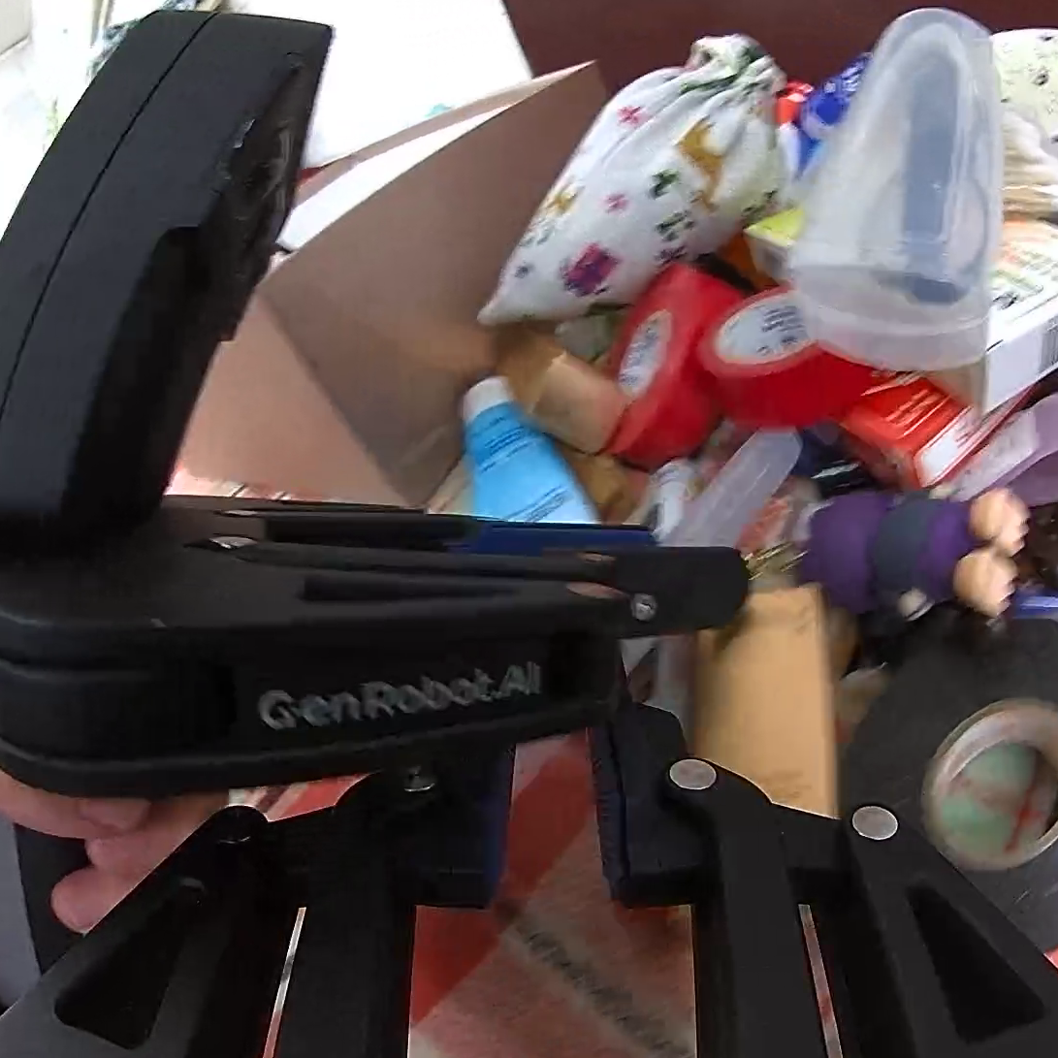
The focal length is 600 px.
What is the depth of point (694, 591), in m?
0.123
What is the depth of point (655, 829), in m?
0.073
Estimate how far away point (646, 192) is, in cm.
17.9
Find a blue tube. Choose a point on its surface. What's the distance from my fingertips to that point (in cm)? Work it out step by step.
Where the fingertips would meet: pixel (558, 669), depth ~ 12.9 cm
Blue tube: pixel (519, 475), depth ~ 21.0 cm
Ahead = object depth - fingertip depth = 21.0 - 12.9 = 8.1 cm
Right of the fingertips ~ -1.3 cm
Down from the fingertips ~ -4.7 cm
Total distance = sqrt(ahead**2 + right**2 + down**2) = sqrt(8.1**2 + (-1.3)**2 + (-4.7)**2) = 9.5 cm
